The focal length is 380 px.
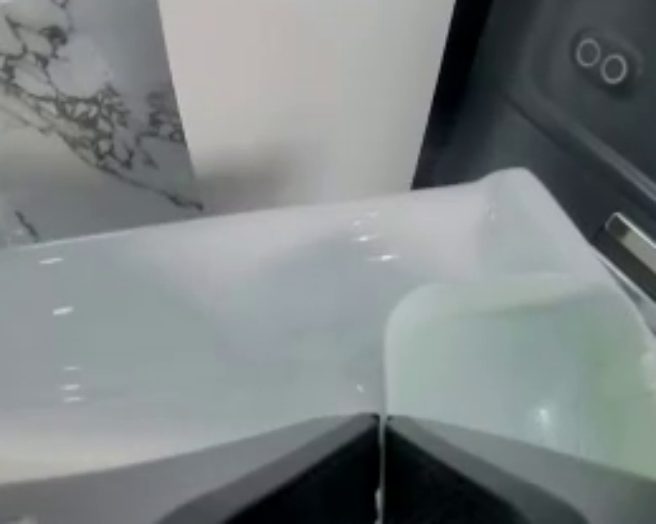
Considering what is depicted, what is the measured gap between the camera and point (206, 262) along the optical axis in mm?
156

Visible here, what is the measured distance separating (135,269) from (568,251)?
18.4 centimetres

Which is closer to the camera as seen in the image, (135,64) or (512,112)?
(512,112)

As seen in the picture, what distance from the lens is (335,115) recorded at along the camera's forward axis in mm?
338

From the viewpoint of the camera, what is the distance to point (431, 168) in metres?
0.429

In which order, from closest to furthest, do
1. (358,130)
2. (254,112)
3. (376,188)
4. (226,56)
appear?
(226,56), (254,112), (358,130), (376,188)

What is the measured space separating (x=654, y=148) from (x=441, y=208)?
177mm

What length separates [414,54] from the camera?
0.307 m

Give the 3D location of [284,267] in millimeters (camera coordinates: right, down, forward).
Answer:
(-18, 2, 161)

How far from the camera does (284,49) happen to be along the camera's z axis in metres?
0.282

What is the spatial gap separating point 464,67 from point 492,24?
55 millimetres

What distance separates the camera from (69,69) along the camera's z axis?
43.7 centimetres

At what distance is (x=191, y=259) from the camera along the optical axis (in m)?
0.156

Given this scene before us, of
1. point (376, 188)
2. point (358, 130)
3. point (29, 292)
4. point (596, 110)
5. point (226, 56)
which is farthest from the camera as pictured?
point (376, 188)

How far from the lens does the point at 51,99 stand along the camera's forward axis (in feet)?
1.502

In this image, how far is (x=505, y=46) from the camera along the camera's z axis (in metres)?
0.292

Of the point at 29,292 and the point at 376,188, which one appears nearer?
the point at 29,292

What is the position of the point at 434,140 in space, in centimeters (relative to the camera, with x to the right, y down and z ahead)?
(11.6, -13.5, 39.7)

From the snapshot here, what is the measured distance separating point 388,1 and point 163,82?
0.357 m

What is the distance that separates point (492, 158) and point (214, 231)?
0.988ft

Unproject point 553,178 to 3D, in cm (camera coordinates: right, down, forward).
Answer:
(19.4, -7.1, 28.9)

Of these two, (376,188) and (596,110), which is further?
(376,188)

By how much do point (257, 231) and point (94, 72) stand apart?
47.0cm
